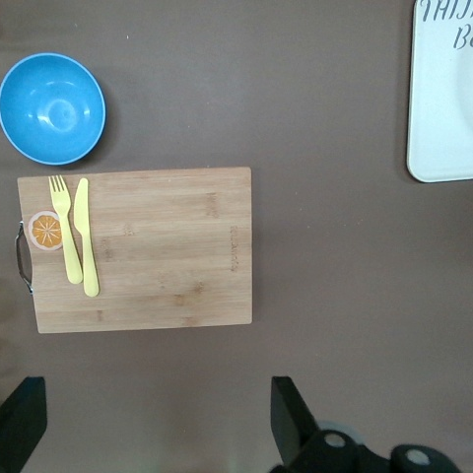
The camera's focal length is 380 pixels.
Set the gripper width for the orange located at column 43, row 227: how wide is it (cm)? Roughly 4.6 centimetres
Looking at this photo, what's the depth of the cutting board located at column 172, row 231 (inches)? Roughly 21.7 inches
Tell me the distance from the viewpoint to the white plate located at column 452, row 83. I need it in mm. Roughly 530 millimetres
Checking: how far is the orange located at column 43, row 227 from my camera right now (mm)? Roughly 543 millimetres
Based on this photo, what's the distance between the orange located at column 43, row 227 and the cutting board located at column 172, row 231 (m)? Roughly 0.184 metres
